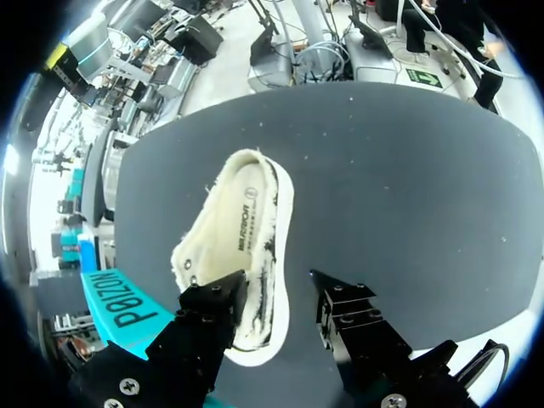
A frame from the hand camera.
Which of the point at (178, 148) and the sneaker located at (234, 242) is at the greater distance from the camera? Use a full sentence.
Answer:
Depth comparison of the point at (178, 148) and the sneaker located at (234, 242): the farther is the point at (178, 148).
